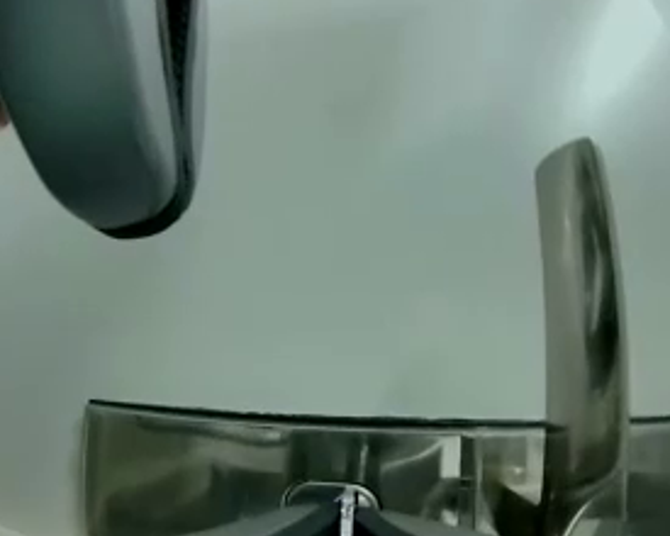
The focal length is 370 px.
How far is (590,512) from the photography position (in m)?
0.07

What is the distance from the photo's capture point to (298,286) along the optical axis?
169mm

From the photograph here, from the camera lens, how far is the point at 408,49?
215mm

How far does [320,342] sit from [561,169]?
115mm

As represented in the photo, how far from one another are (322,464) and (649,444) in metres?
0.15

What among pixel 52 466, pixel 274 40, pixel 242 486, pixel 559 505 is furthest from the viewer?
pixel 274 40

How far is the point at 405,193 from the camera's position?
7.06 inches

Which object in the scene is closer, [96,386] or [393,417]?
[393,417]

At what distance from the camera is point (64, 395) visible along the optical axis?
0.17 m

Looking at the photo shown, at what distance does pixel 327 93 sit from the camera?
0.21 meters

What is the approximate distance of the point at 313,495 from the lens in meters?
0.13

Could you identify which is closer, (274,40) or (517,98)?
(517,98)

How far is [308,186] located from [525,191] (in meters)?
0.11

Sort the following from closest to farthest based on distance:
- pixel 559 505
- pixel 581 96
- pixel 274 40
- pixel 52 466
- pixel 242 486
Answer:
pixel 559 505 → pixel 242 486 → pixel 52 466 → pixel 581 96 → pixel 274 40

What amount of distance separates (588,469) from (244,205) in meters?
0.18

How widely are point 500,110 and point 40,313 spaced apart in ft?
0.94

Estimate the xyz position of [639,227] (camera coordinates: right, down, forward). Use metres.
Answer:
(0.158, -0.027, 0.157)

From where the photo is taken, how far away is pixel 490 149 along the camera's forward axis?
182mm

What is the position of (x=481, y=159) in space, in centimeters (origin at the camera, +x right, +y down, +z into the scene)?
(7.5, -5.8, 18.1)

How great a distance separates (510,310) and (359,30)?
0.661 feet

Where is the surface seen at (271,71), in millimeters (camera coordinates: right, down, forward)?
(-40, -124, 222)

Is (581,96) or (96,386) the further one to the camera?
(581,96)

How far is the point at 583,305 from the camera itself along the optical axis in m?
0.09
